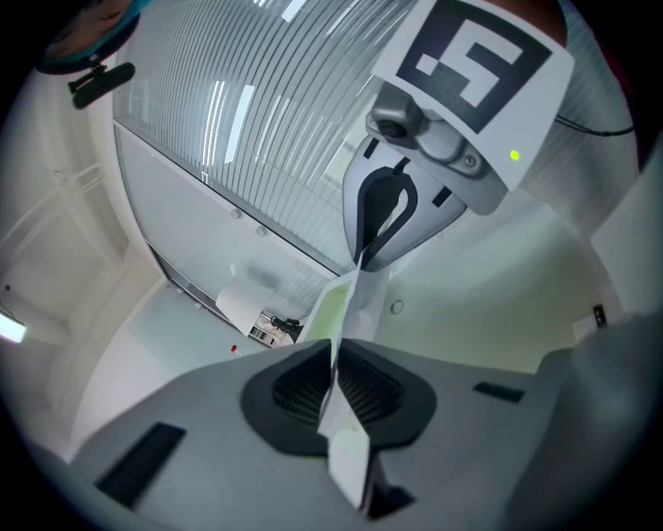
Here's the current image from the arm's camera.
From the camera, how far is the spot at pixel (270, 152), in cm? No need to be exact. around 28 centimetres
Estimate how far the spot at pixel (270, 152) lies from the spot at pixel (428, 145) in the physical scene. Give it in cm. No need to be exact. around 33 centimetres
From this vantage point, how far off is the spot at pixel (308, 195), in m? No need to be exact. around 0.34 metres
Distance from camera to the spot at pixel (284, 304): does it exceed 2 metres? no
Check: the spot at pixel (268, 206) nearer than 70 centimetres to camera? yes
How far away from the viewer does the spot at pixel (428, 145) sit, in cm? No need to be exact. around 7 centimetres
